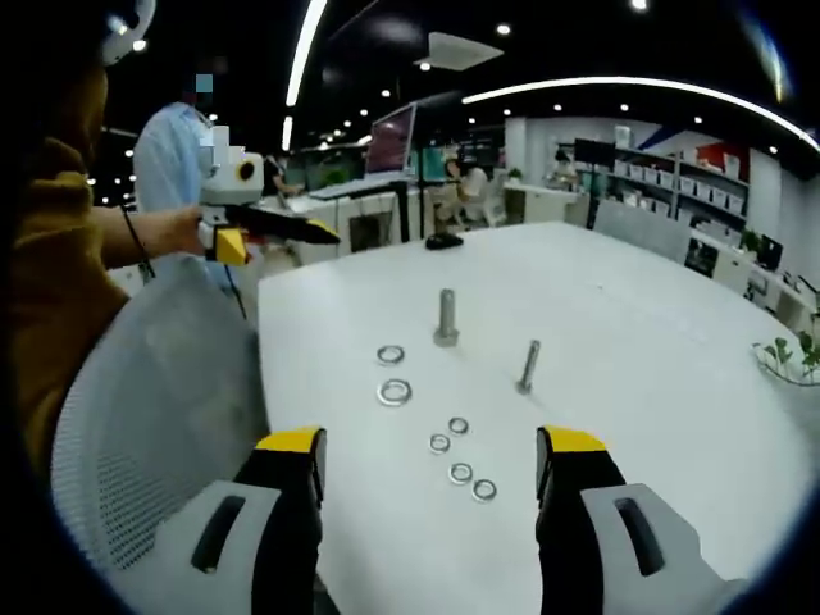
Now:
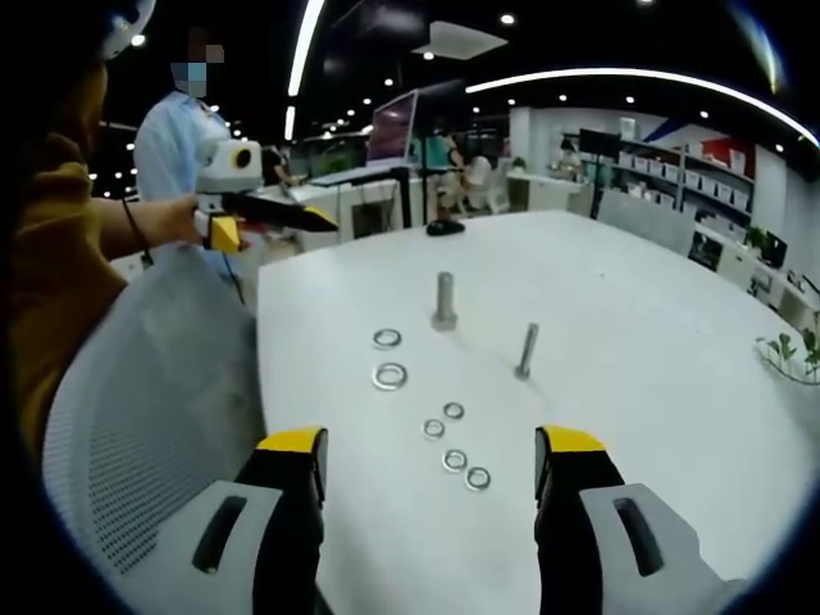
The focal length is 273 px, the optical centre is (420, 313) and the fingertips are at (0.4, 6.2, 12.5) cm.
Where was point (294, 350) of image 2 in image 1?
[297, 364]
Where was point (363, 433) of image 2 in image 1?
[368, 448]
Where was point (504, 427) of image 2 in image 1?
[508, 440]
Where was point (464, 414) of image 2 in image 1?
[468, 429]
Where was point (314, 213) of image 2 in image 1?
[318, 226]
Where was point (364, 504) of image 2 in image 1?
[365, 513]
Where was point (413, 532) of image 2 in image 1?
[419, 542]
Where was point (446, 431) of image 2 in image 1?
[451, 445]
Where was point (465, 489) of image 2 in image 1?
[470, 500]
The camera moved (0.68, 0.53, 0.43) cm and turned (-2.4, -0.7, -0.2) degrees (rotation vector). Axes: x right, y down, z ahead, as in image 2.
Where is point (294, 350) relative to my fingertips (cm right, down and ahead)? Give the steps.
Match in image 1: (297, 364)
Lens distortion: small
With the camera's turn undone = (297, 364) rotated by (2.4, 0.7, 0.2) degrees = (302, 352)
Parallax in x = 302 - 294 = 8 px, too small to triangulate
Estimated depth ≈ 29.6 cm
Right of the camera ≈ -14.9 cm
Down from the camera ≈ 4.4 cm
From the fingertips = (right, down, depth) - fingertips = (-14.9, 4.4, 29.6) - (0.4, 6.2, 12.5) = (-15.3, -1.8, 17.1) cm
Between the fingers? no
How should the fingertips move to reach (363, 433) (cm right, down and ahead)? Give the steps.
Match in image 1: (368, 448)
Lens distortion: small
With the camera's turn undone = (368, 448) rotated by (2.4, 0.7, 0.2) degrees = (372, 434)
Parallax in x = 372 - 363 = 9 px, too small to triangulate
Estimated depth ≈ 20.3 cm
Right of the camera ≈ -4.6 cm
Down from the camera ≈ 9.8 cm
From the fingertips = (right, down, depth) - fingertips = (-4.6, 9.8, 20.3) - (0.4, 6.2, 12.5) = (-5.0, 3.6, 7.8) cm
Between the fingers? no
